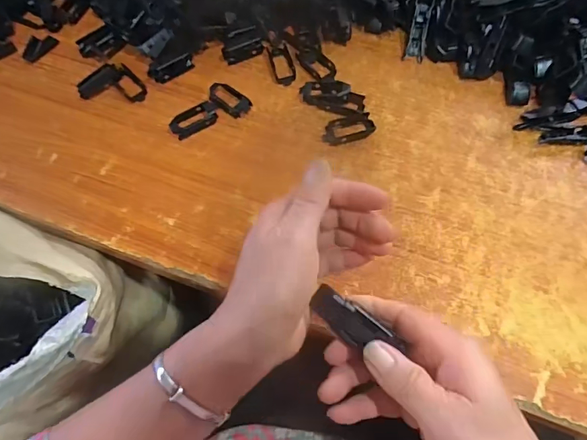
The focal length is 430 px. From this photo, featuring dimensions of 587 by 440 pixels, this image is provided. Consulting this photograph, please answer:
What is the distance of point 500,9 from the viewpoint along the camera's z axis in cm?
41.8

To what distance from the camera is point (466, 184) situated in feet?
1.285

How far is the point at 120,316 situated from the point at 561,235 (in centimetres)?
41.8

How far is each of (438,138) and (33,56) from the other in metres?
0.451

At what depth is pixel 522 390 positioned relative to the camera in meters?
0.316

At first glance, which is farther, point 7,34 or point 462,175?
point 7,34

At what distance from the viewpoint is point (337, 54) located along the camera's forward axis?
46.8 cm

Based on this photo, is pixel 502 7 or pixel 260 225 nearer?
pixel 260 225

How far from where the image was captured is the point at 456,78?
1.473 feet

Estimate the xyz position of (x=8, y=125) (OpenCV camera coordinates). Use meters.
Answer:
(-0.299, -0.099, 0.449)

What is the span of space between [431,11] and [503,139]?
0.158 m

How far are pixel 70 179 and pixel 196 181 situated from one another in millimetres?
122

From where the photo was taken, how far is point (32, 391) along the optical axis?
0.337 m

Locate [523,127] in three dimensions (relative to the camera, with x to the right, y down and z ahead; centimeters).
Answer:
(22.3, -9.0, 41.3)

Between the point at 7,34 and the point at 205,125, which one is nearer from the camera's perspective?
the point at 205,125

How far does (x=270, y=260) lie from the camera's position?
0.244 m

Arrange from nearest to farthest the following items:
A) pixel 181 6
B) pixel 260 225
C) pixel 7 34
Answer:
1. pixel 260 225
2. pixel 181 6
3. pixel 7 34

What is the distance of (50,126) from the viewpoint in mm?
448

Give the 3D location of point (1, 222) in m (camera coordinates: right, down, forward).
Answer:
(-0.273, 0.002, 0.401)

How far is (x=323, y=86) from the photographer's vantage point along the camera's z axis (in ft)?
1.445

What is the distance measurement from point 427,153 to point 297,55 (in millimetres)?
178

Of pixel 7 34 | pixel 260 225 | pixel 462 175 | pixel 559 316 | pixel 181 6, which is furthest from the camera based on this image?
pixel 7 34

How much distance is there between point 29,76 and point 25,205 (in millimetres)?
169
